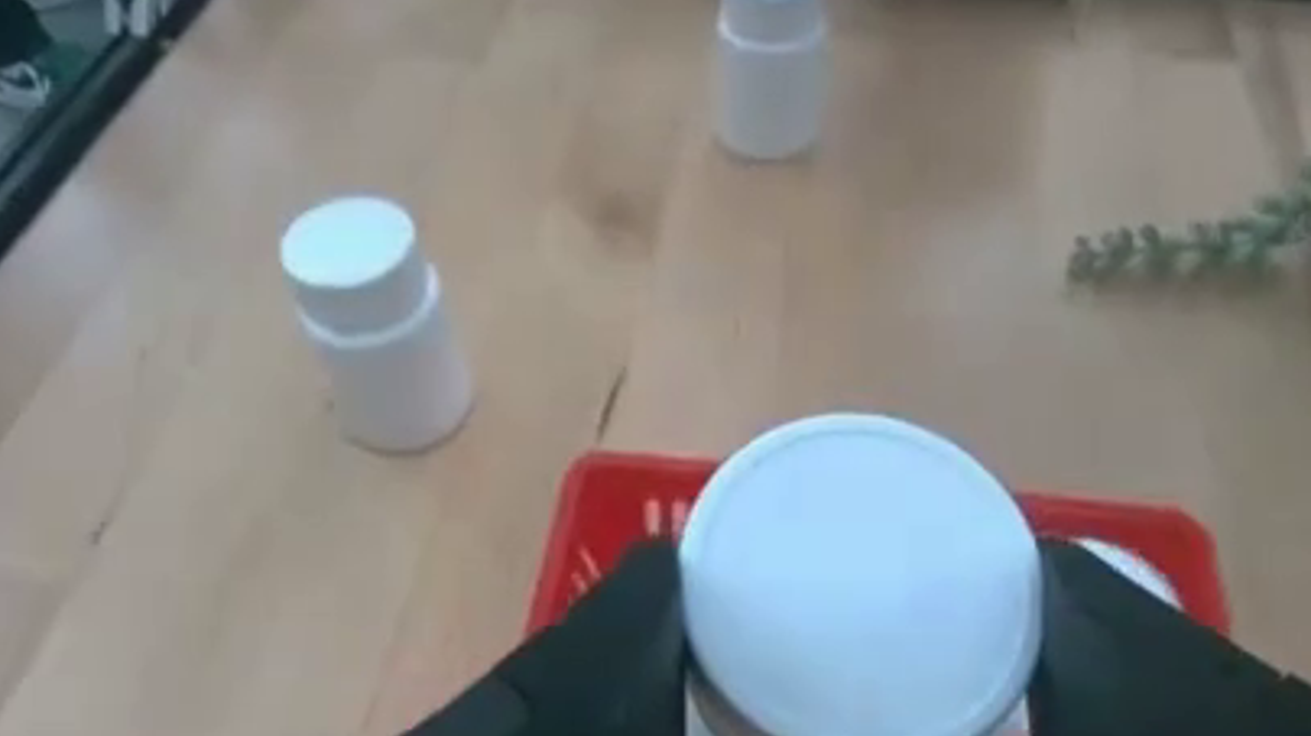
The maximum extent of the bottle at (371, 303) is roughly 7.8 cm.
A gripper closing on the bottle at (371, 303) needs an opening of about 3.6 cm.
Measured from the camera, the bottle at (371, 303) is 28.0 cm away.
